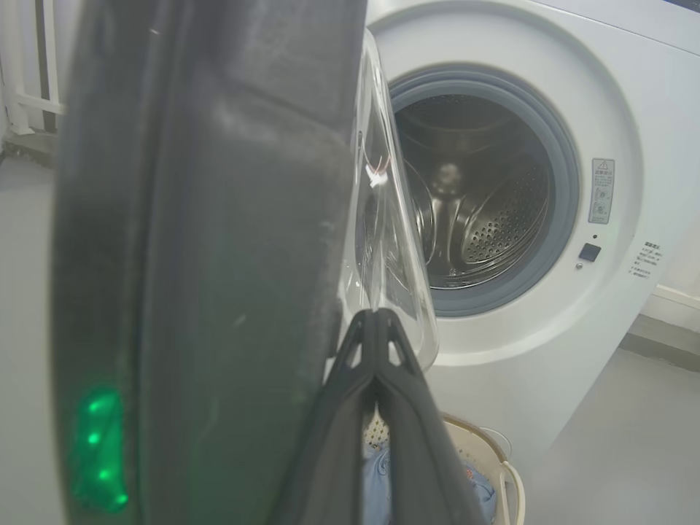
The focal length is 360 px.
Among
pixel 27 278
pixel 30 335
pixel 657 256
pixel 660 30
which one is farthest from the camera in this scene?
pixel 27 278

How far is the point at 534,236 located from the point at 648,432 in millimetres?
806

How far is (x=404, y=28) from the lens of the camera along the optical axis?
43.2 centimetres

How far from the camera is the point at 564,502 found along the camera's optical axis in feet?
2.02

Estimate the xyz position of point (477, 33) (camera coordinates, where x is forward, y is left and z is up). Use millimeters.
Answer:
(411, -150, 269)

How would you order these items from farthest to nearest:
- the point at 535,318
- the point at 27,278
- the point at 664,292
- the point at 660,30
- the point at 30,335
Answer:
the point at 664,292 > the point at 27,278 > the point at 30,335 > the point at 535,318 > the point at 660,30

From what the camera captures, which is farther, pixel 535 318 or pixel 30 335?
pixel 30 335

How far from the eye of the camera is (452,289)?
1.789 ft

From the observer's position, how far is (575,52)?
15.05 inches

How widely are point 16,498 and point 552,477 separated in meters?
0.90

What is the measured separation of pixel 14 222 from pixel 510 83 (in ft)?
4.67

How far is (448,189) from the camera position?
81.2 cm

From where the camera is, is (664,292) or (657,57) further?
(664,292)

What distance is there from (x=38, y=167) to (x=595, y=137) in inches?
79.29

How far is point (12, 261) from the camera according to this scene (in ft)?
3.20

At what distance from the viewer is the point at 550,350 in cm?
49.9

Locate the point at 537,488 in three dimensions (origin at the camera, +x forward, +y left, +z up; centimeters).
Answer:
(63.8, -36.6, -44.6)

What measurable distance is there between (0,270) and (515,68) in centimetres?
120.9

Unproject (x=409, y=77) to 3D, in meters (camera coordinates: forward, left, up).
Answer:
(0.450, -0.075, 0.231)

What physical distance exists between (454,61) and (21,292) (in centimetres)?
105.0

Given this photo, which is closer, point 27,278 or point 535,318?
point 535,318

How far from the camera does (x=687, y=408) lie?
3.159ft

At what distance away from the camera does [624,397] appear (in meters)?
0.96
